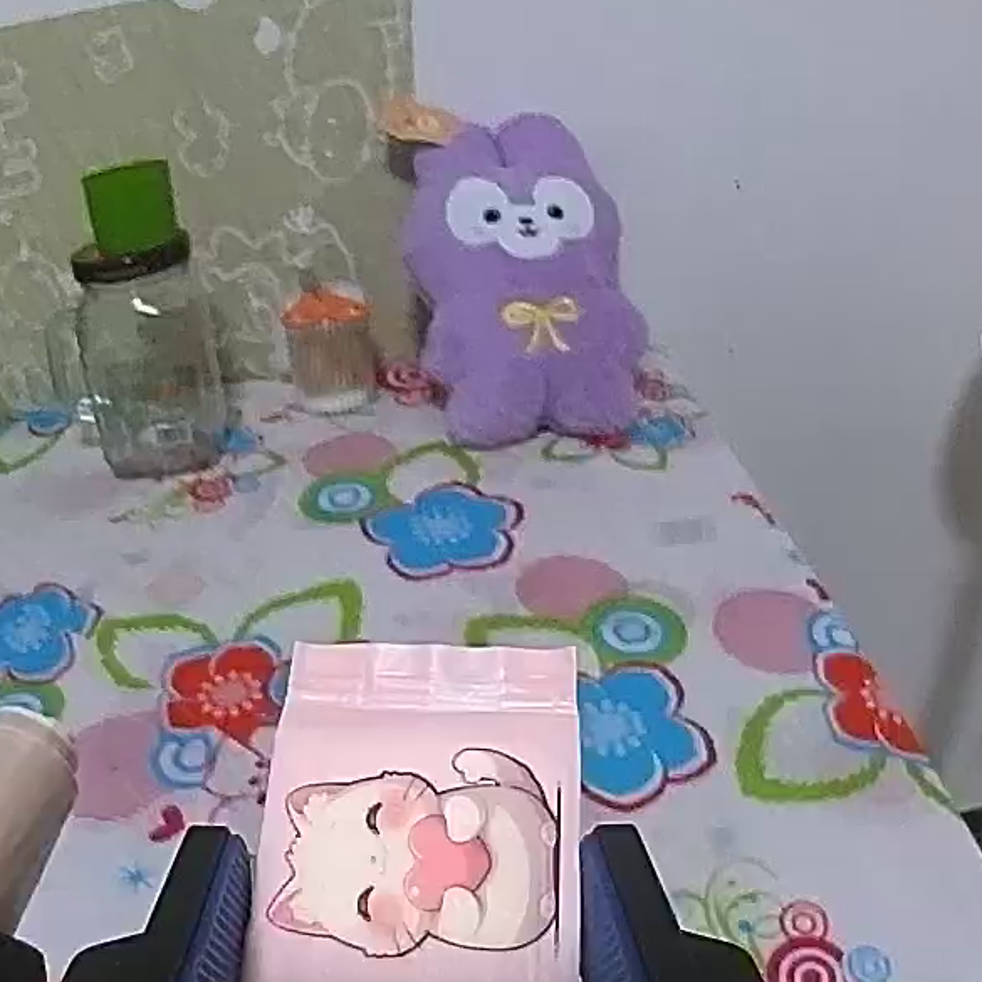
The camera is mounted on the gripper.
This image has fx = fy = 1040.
What's the purple plush near (514, 229)'s width? Answer in m.
0.118 m

How far into the scene is the purple plush near (514, 229), counting from the camera? Answer in m.
0.595 m

